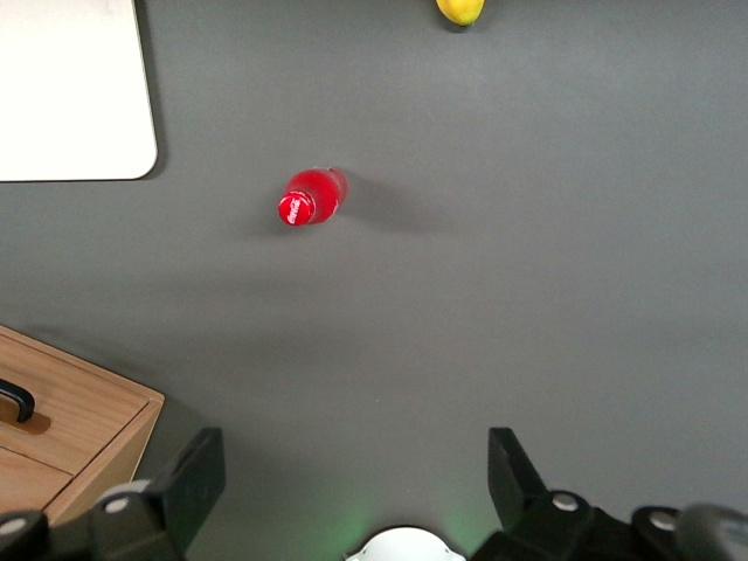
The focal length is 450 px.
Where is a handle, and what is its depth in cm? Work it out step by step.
Location: (25, 400)
Edge pixels: (8, 381), (30, 417)
Apparent span = √((30 − 8)² + (417 − 381)²) = 42 px
Actual span ≈ 4.7 cm
Depth = focal length × actual span ÷ apparent span = 450 × 4.7 ÷ 42 = 50.4 cm
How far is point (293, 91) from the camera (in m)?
0.514
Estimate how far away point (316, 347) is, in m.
0.604
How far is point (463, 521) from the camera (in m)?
0.688
